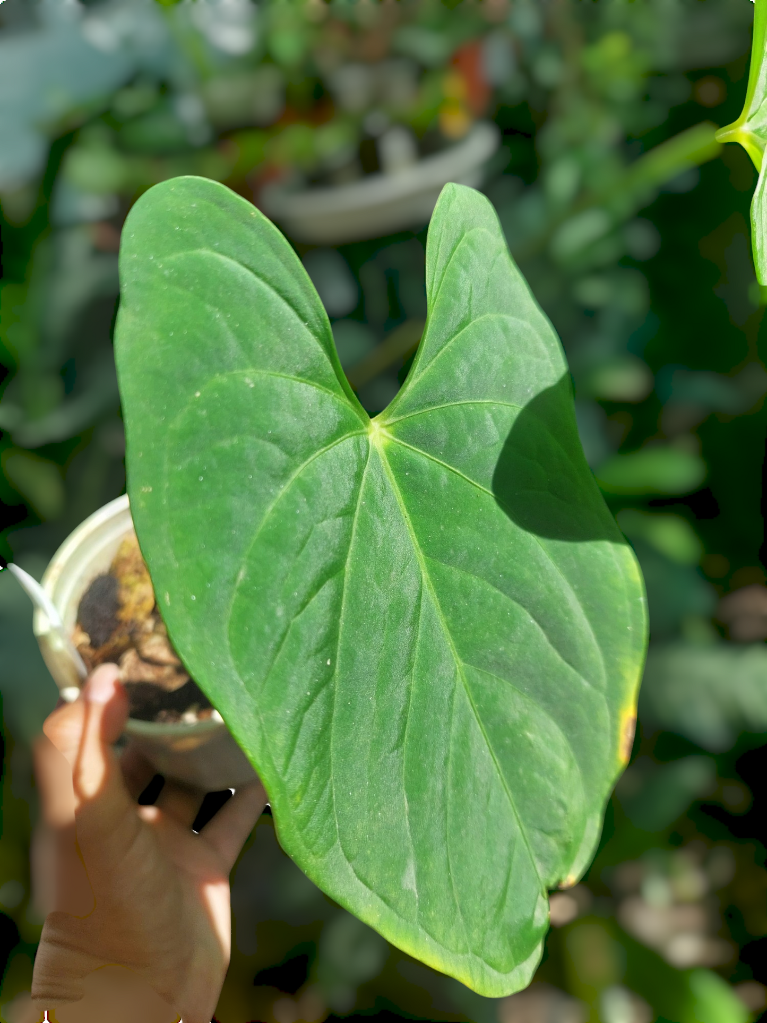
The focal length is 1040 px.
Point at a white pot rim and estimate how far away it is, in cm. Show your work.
Position in the image: (55, 596)
Opposite edges: (68, 537), (164, 738)
Span in the image = √((164 - 68)² + (738 - 537)²) = 223 px
True span ≈ 7.8 cm
Depth = focal length · true span / span in the image = 1040 · 7.8 / 223 = 36.4 cm
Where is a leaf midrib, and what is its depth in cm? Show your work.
Position in the image: (452, 647)
Opposite edges: (375, 435), (542, 889)
Span in the image = √((542 - 375)² + (889 - 435)²) = 484 px
True span ≈ 13.9 cm
Depth = focal length · true span / span in the image = 1040 · 13.9 / 484 = 29.9 cm
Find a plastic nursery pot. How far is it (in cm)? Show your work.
Position in the image: (153, 739)
Opposite edges: (61, 544), (209, 790)
Span in the image = √((209 - 61)² + (790 - 544)²) = 287 px
True span ≈ 10.0 cm
Depth = focal length · true span / span in the image = 1040 · 10.0 / 287 = 36.2 cm
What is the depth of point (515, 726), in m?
0.302
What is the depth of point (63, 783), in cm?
33.6
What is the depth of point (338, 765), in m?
0.268
